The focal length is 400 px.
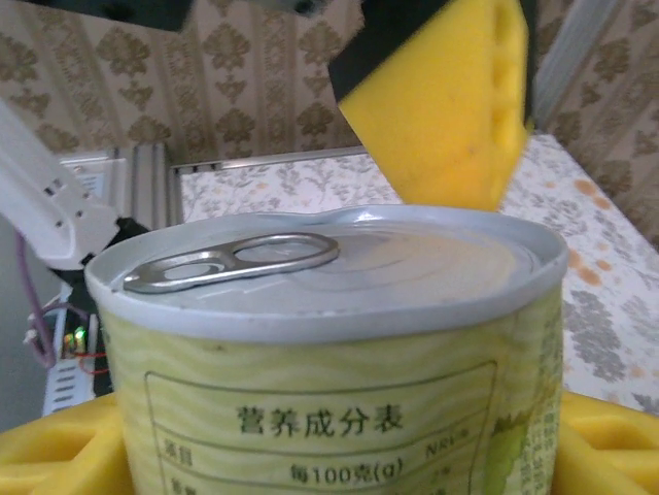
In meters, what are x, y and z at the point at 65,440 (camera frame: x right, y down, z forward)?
(-0.045, 0.032, 0.067)

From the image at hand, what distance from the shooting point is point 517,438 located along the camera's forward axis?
0.160ft

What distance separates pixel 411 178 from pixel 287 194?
1.748 feet

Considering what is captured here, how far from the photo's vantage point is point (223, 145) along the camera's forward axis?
2.364 ft

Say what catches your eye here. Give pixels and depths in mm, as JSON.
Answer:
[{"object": "can", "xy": [330, 340], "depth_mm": 37}]

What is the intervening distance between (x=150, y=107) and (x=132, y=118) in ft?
0.114

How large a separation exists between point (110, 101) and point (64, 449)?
0.659m

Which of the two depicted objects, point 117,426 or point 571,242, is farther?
point 571,242

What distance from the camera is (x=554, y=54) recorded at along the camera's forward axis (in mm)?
734

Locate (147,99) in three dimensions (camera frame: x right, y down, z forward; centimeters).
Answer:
(-28.5, -22.7, 61.5)

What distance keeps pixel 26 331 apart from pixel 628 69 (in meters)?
0.945

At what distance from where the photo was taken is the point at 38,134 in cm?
60.9

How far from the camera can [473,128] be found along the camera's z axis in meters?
0.098

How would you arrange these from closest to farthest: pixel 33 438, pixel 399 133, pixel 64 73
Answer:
pixel 33 438
pixel 399 133
pixel 64 73

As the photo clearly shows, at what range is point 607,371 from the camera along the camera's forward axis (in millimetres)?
497

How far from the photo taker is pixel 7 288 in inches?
19.67

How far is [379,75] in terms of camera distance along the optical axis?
0.118m

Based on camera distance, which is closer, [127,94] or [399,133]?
[399,133]
